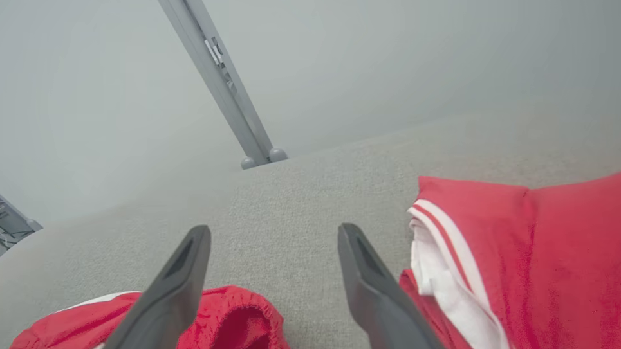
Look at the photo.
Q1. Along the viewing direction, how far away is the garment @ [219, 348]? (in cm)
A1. 16.2 centimeters.

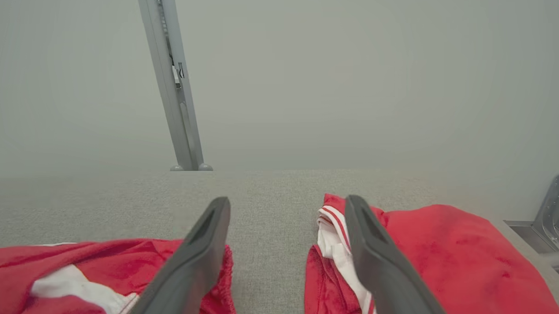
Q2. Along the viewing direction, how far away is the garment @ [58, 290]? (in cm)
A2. 17.0 centimeters.

